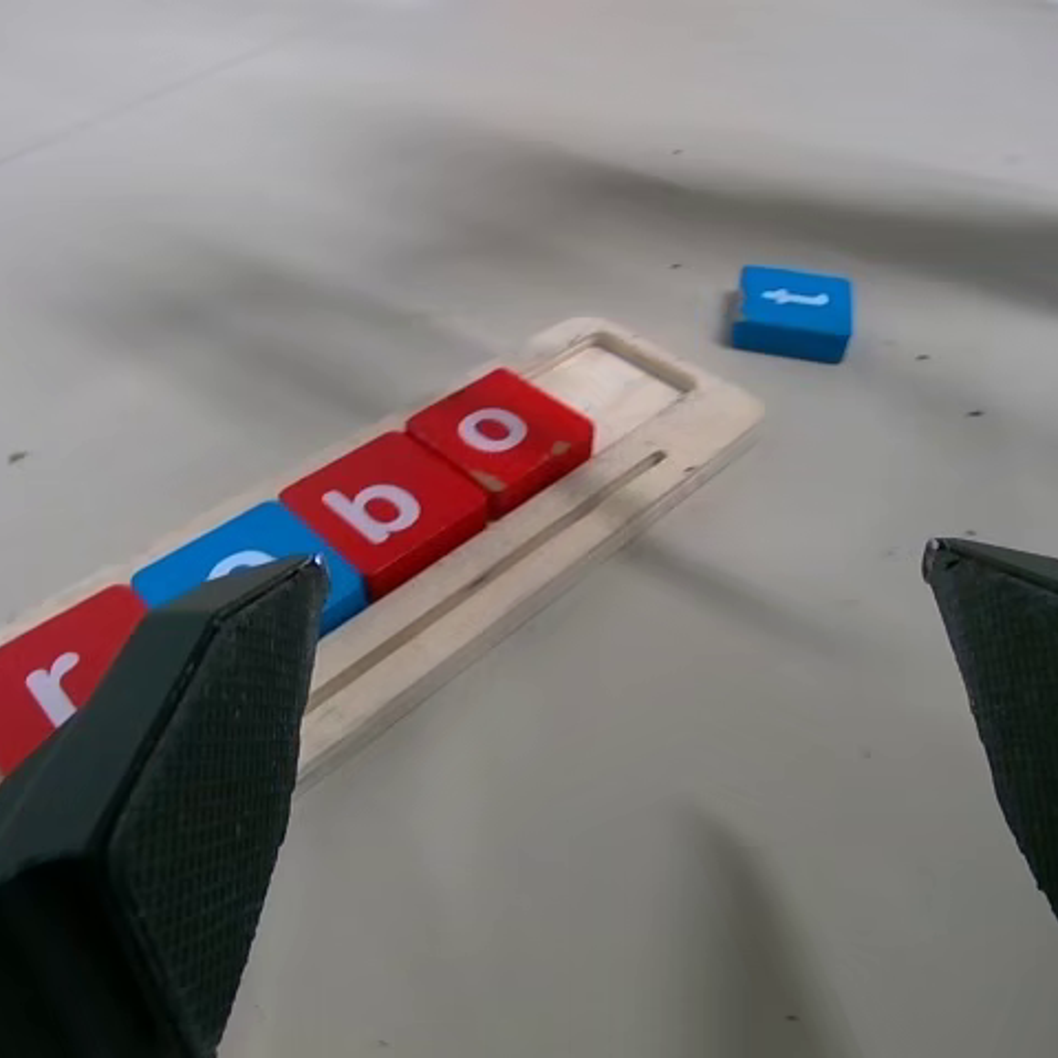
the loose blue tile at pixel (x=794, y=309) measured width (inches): 1.3
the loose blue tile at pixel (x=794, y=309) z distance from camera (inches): 9.3
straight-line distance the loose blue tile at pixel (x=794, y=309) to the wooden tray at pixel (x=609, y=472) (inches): 3.2
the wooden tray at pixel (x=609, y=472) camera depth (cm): 19.5
